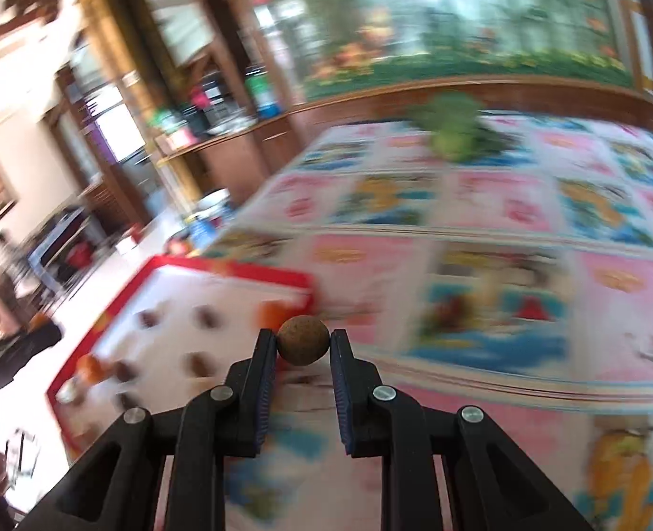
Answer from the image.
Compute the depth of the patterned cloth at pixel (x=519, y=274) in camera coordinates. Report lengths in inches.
I'd say 8.4 inches.
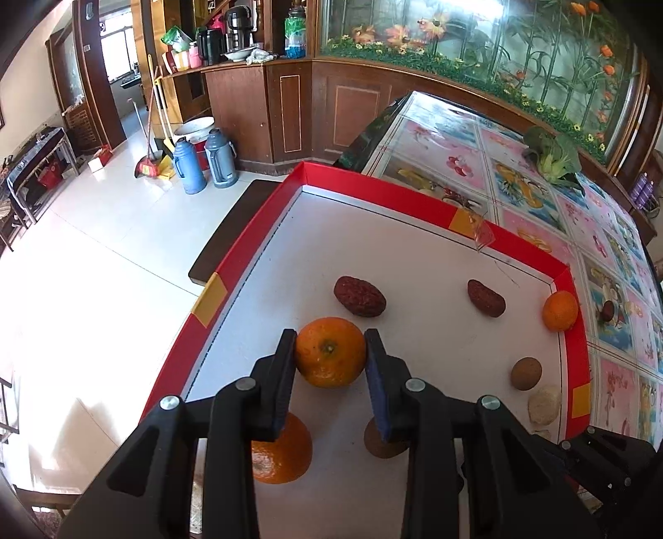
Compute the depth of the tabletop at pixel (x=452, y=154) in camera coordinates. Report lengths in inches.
I'd say 11.9 inches.
